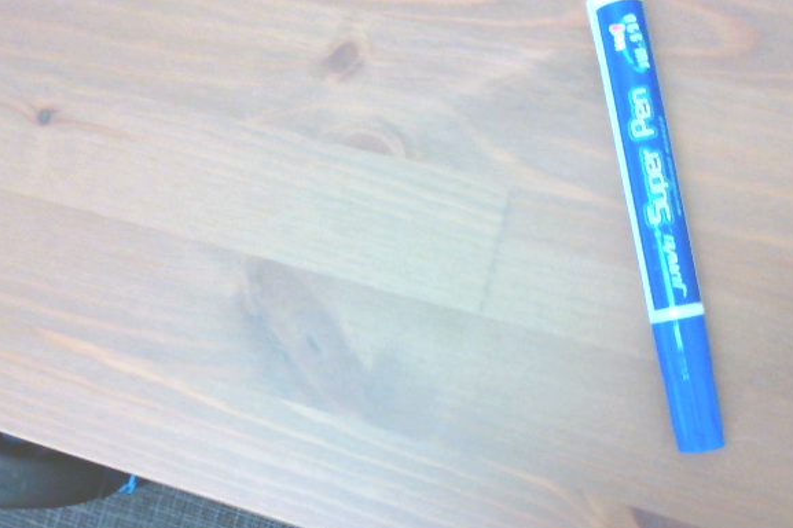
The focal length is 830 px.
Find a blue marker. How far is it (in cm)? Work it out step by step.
Location: (619, 26)
Opposite edges: (633, 228), (685, 217)
Span in the image = √((685 - 633)² + (228 - 217)²) = 53 px
Real span ≈ 1.6 cm
Distance from the camera = focal length × real span / span in the image = 830 × 1.6 / 53 = 25.1 cm
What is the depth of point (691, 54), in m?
0.273
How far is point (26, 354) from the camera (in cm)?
30.6
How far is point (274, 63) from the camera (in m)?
0.295
